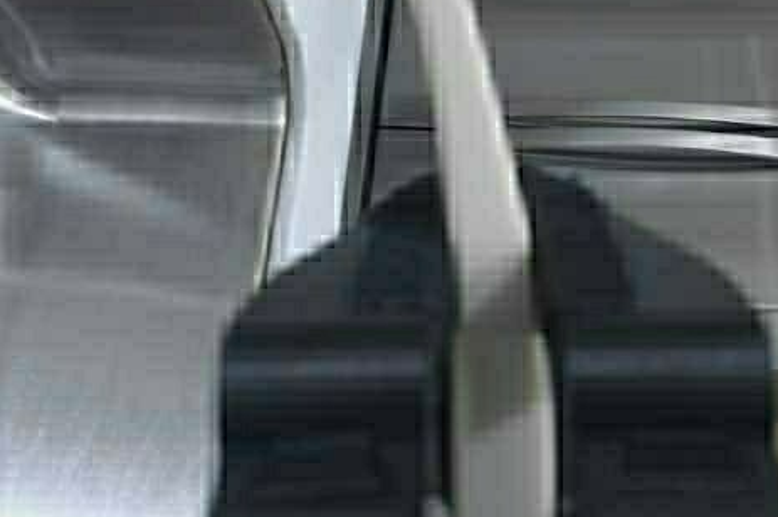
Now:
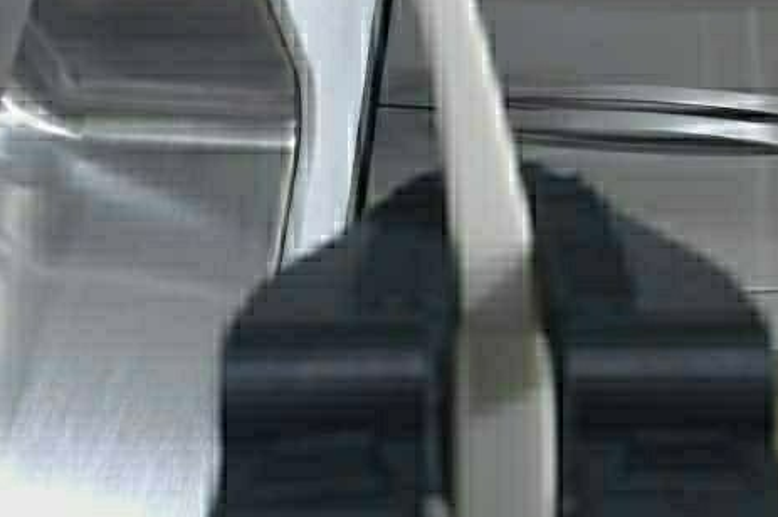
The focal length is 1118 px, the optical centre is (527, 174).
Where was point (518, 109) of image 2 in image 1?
[518, 128]
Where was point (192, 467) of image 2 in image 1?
[176, 470]
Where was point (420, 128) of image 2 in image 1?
[420, 155]
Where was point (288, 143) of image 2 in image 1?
[276, 126]
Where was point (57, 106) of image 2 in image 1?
[31, 89]
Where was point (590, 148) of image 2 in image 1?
[595, 168]
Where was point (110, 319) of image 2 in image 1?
[87, 316]
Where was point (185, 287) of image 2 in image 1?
[168, 281]
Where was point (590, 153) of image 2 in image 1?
[595, 173]
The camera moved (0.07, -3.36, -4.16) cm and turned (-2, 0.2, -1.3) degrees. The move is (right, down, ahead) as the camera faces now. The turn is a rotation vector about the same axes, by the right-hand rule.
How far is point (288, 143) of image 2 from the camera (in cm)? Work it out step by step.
Same point in image 1: (276, 126)
Lens distortion: small
Corrected for the turn = (276, 126) rotated by (2, -0.2, 1.3) degrees = (273, 81)
Disparity in y = 81 - 143 = -62 px
Pixels from centre = 81 - 174 = -93 px
Depth = (focal length · move down - pixels from centre · move ahead) / disparity = (1118 · (-3.36) - (-93) · (-4.16)) / (-62) = (-3756.48 - 386.88) / (-62) = -4143.36 / (-62) = 66.8 cm
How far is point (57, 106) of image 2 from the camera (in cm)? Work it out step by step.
Same point in image 1: (31, 89)
Lens distortion: small
Corrected for the turn = (31, 89) rotated by (2, -0.2, 1.3) degrees = (27, 38)
Disparity in y = 38 - 106 = -68 px
Pixels from centre = 38 - 174 = -136 px
Depth = (focal length · move down - pixels from centre · move ahead) / disparity = (1118 · (-3.36) - (-136) · (-4.16)) / (-68) = (-3756.48 - 565.76) / (-68) = -4322.24 / (-68) = 63.6 cm
